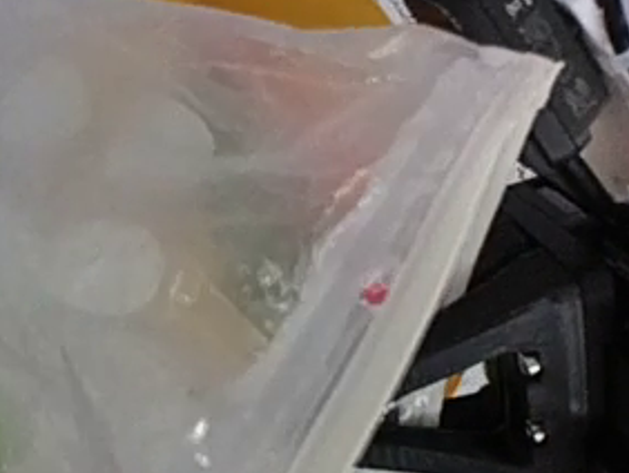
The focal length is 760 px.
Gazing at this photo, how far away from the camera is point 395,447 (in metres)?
0.19

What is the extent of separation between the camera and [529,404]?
0.18 meters

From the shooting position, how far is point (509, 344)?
0.17 m

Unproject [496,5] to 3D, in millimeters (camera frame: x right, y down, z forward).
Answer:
(39, -47, 151)

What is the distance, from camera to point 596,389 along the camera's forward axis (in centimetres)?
18.2

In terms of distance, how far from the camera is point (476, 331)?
0.17 m

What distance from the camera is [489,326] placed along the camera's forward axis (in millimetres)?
174

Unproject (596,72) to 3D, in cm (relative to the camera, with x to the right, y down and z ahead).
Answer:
(6.4, -3.6, 16.2)

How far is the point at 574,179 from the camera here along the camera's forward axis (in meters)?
0.18

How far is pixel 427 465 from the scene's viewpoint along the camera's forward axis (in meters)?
0.19

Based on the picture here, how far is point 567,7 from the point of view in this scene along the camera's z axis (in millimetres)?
154
